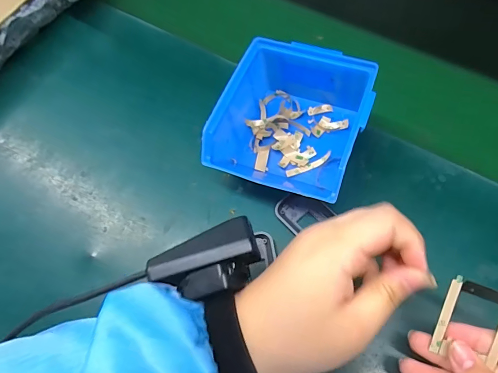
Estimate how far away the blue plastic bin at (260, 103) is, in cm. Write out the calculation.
Opposite edges: (225, 85), (362, 131)
True span ≈ 13.3 cm
Span in the image = √((362 - 225)² + (131 - 85)²) = 145 px
Focal length ≈ 360 px
Distance from the camera = focal length · true span / span in the image = 360 · 13.3 / 145 = 33.0 cm
